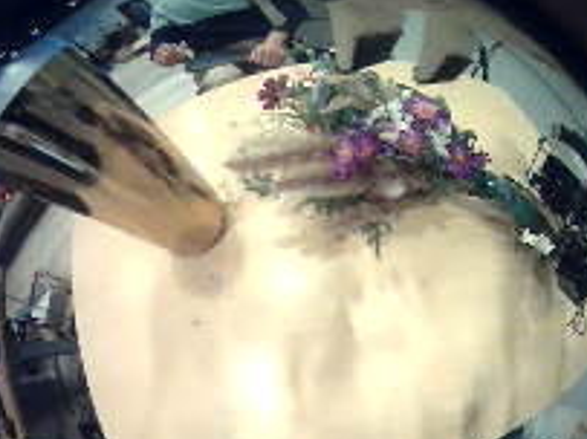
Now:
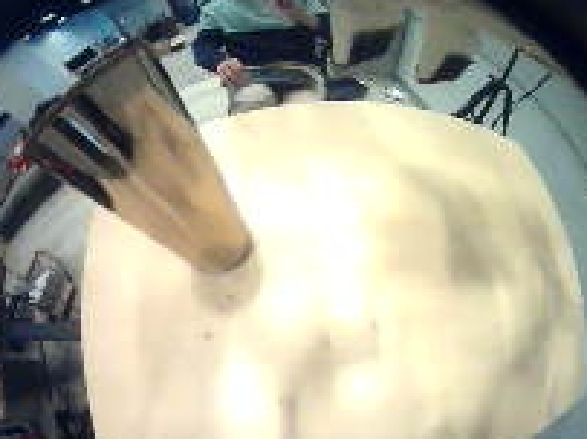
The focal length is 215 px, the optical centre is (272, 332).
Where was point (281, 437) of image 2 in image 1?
[289, 421]
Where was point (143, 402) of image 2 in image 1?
[145, 401]
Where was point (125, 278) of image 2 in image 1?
[110, 279]
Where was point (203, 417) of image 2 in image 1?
[205, 408]
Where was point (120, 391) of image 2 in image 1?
[121, 393]
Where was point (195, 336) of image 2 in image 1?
[184, 324]
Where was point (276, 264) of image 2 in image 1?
[257, 234]
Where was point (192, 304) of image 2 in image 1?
[177, 292]
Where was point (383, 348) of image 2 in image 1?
[388, 310]
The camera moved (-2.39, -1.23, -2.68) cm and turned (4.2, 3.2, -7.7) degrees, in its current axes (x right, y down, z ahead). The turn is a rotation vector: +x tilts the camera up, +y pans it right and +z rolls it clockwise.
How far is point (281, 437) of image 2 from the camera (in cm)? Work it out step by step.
Match in image 1: (289, 421)
Lens distortion: too large to triangulate
Depth by eye ~ 29.2 cm
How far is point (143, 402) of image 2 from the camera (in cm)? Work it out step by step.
Match in image 1: (145, 401)
Lens distortion: too large to triangulate
Depth by eye ~ 32.1 cm
